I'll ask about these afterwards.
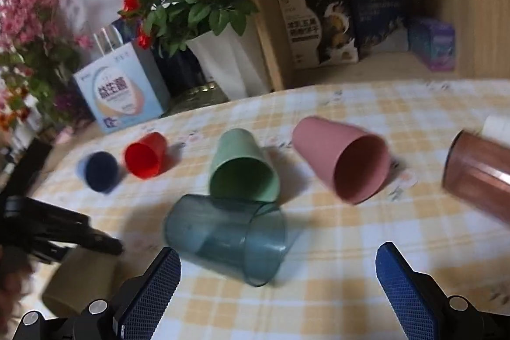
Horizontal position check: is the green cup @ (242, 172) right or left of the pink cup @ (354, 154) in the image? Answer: left
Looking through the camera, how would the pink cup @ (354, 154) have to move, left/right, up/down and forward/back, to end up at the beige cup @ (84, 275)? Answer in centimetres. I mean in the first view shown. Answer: 27.7 cm left, 12.3 cm down and 7.2 cm back
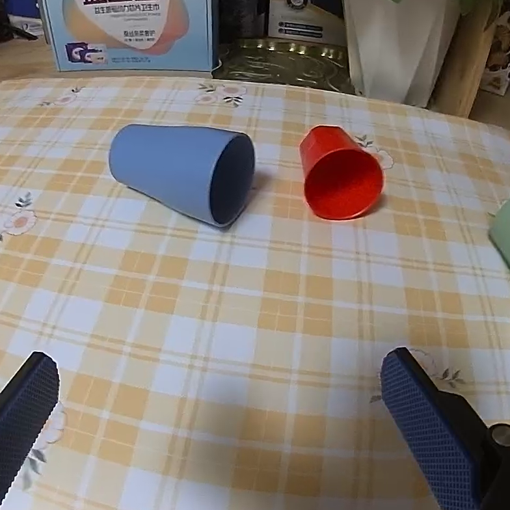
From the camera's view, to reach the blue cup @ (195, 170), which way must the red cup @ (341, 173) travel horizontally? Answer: left
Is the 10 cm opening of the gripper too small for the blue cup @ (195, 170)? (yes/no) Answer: no
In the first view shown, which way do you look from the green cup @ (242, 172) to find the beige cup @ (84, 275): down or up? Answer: down
